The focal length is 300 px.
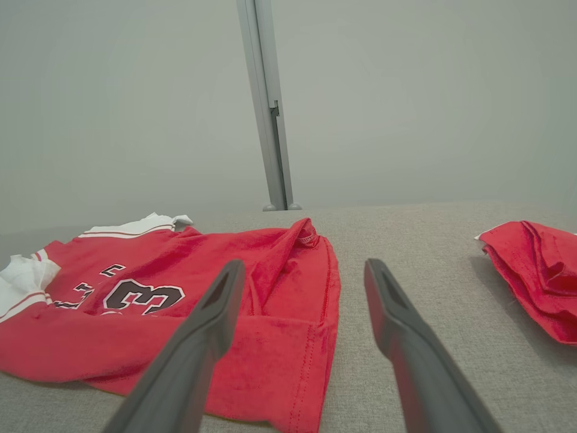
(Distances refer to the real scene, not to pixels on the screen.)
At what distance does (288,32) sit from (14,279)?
2.164ft

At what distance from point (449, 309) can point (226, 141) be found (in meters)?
0.683

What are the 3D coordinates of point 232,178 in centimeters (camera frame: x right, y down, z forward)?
(-15.4, -10.5, 83.8)

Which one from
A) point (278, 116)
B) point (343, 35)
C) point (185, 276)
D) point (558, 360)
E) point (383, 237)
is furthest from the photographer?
point (278, 116)

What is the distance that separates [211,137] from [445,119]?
57.9 centimetres

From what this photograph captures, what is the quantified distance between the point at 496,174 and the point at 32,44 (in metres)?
1.197

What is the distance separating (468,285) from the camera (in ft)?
0.904

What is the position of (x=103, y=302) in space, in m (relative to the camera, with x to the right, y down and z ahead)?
(-0.186, 0.087, 0.296)

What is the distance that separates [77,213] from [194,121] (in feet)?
1.689

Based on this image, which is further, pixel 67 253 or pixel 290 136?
pixel 290 136

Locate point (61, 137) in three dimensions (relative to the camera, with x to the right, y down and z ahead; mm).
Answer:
(-632, -219, 847)

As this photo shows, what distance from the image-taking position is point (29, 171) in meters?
0.906

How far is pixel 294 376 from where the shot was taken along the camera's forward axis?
0.190 m

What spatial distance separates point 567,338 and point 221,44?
0.782 meters

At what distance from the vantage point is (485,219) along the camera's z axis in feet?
1.303

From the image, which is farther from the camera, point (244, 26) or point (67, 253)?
point (244, 26)

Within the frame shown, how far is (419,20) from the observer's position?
625mm

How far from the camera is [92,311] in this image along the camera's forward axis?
11.21 inches

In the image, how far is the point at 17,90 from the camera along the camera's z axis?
0.802 m

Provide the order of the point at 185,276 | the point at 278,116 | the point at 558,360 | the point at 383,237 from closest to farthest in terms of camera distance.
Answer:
the point at 558,360, the point at 185,276, the point at 383,237, the point at 278,116

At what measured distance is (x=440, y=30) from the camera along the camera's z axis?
62.7 centimetres

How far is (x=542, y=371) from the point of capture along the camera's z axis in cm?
19.2

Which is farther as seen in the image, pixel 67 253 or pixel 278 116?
pixel 278 116
